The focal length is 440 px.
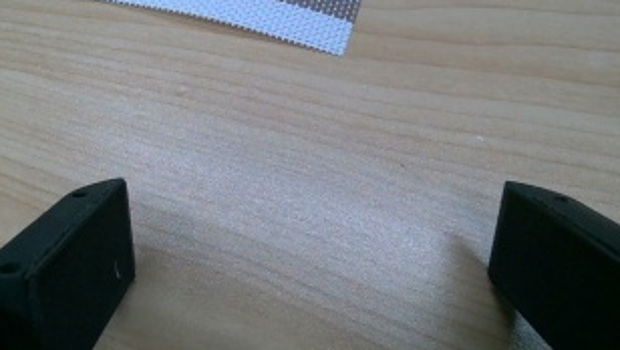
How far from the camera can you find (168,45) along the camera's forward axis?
13.2 cm

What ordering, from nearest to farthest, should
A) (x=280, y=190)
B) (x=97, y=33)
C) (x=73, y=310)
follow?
(x=73, y=310)
(x=280, y=190)
(x=97, y=33)

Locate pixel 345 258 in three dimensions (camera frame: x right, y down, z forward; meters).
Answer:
(0.008, 0.020, 0.105)

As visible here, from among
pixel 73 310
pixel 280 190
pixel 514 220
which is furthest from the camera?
pixel 280 190

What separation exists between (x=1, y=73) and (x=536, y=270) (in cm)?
14.7

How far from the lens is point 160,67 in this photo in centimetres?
12.8

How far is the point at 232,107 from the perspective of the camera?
0.123m

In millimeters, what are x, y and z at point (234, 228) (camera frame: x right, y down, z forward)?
(-19, 13, 106)

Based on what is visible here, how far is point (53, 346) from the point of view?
5.9cm

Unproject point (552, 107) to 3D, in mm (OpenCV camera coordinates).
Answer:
(69, -19, 131)

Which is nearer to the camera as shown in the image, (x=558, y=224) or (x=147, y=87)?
(x=558, y=224)

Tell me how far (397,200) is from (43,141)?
96mm

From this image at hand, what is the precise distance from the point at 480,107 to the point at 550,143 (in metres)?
0.021

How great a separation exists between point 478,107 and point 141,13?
108 mm

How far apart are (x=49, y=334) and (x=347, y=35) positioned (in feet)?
0.375

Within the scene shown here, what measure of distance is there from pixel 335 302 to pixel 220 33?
8.9 cm

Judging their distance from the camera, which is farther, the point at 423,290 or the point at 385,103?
the point at 385,103

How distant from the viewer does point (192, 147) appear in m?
0.116

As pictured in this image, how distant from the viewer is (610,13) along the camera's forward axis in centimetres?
15.2

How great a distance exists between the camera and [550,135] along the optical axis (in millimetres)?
126

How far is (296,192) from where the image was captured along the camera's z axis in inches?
4.42

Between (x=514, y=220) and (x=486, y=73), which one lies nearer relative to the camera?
(x=514, y=220)

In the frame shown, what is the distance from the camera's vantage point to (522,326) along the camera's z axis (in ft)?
0.332
